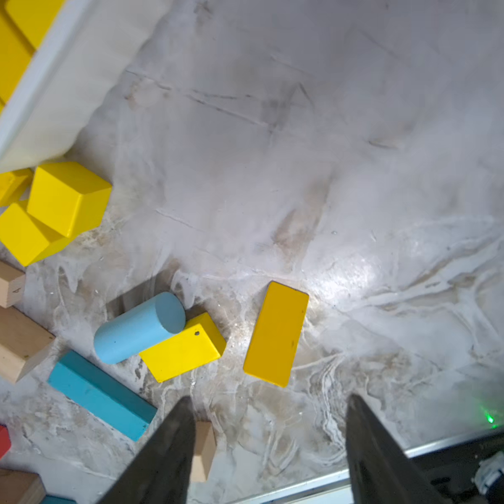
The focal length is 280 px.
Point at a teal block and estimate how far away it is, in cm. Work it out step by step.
Location: (76, 379)
Endpoints: (56, 364), (147, 427)
Size in pixels = √((147 - 56)² + (427 - 364)²) = 111 px
Real size ≈ 8.9 cm
Depth = focal length · real size / size in pixels = 280 · 8.9 / 111 = 22.5 cm
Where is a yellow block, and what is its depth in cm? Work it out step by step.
Location: (278, 328)
Endpoints: (255, 327), (298, 340)
Size in pixels = √((298 - 255)² + (340 - 327)²) = 45 px
Real size ≈ 2.9 cm
Depth = focal length · real size / size in pixels = 280 · 2.9 / 45 = 18.0 cm
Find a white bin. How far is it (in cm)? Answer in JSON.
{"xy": [79, 43], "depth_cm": 11.6}
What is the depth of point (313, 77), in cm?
15.4
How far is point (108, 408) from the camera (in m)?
0.239
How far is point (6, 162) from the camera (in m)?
0.141
